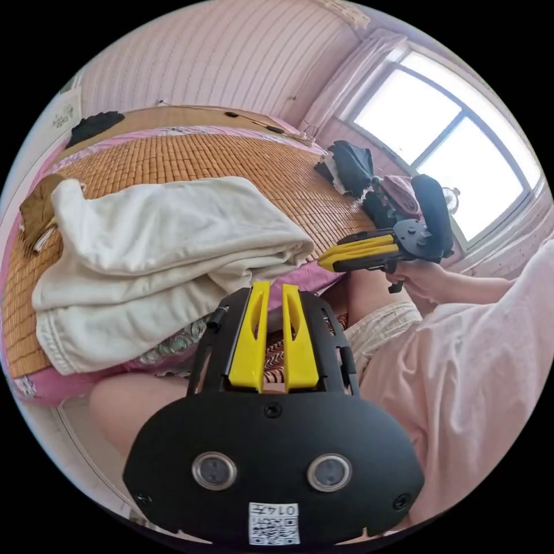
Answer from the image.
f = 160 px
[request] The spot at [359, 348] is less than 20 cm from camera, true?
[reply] no
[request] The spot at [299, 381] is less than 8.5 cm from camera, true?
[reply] yes
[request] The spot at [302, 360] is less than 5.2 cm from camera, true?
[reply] no
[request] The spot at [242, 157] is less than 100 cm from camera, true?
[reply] yes
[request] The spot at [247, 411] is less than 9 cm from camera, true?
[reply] yes
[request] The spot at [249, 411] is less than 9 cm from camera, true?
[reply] yes
